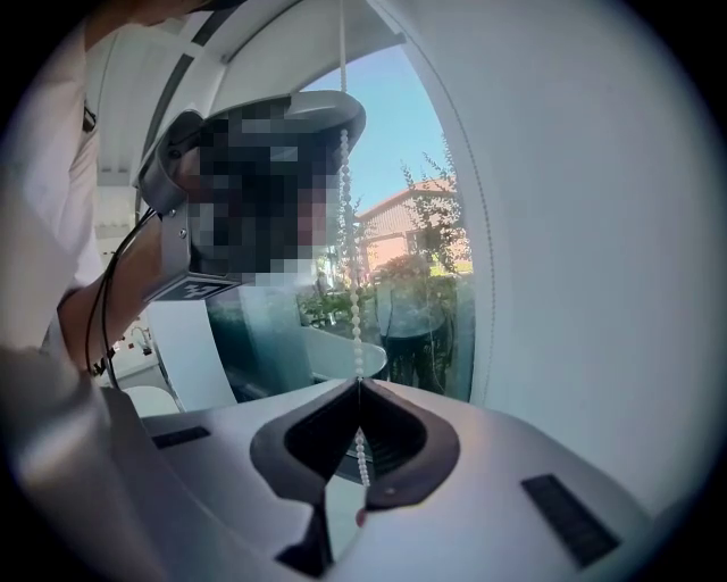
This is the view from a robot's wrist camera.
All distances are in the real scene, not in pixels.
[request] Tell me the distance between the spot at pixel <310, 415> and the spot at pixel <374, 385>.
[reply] Approximately 1.6 in
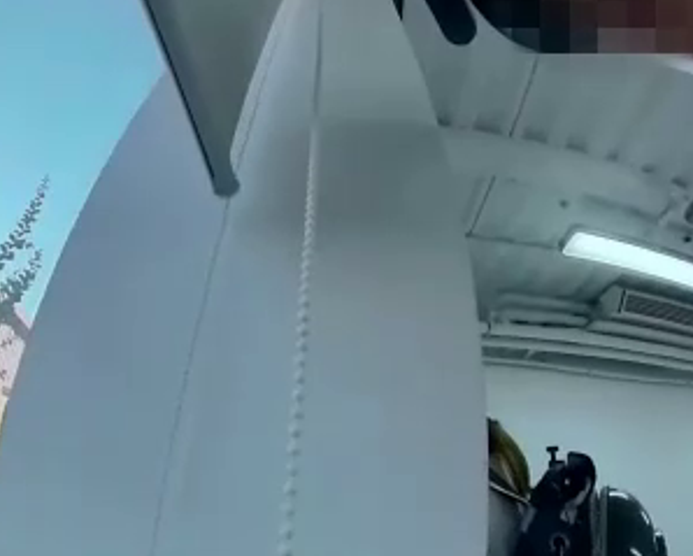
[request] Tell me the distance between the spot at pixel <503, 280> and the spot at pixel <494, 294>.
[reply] Approximately 6.7 in
